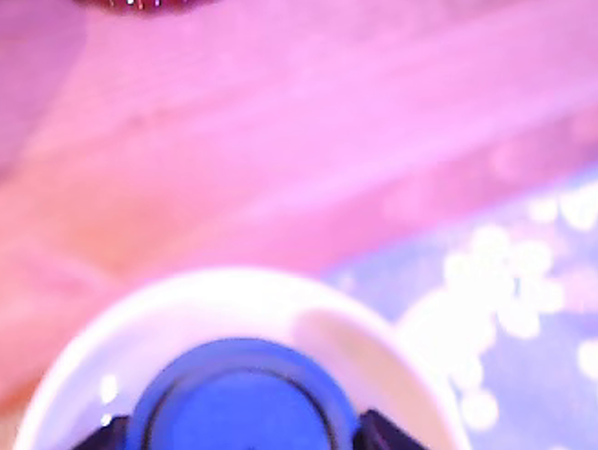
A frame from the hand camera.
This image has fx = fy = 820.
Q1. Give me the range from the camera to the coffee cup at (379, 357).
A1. about 15.9 cm

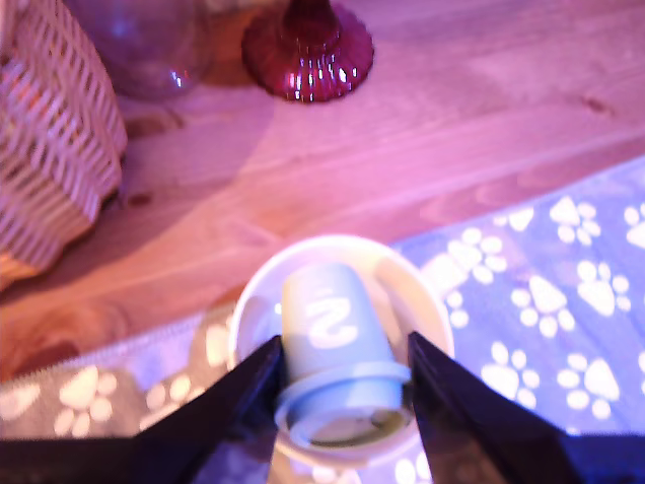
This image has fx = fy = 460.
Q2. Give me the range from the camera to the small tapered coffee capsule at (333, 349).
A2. about 11.0 cm

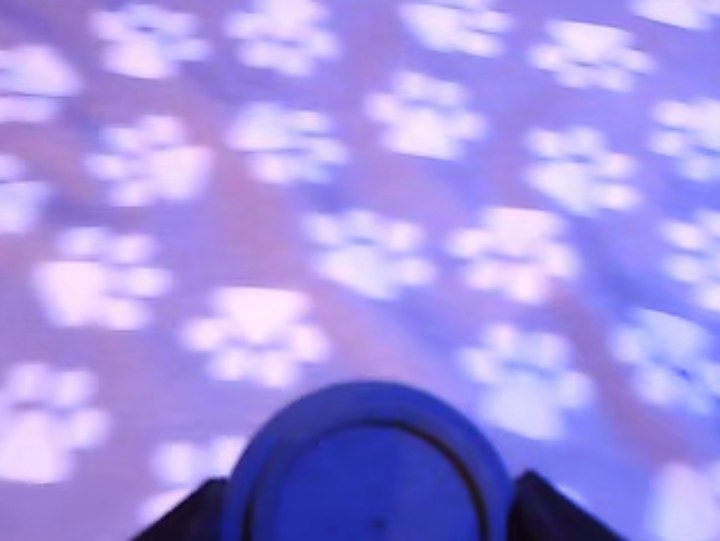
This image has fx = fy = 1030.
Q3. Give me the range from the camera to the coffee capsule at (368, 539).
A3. about 11.7 cm

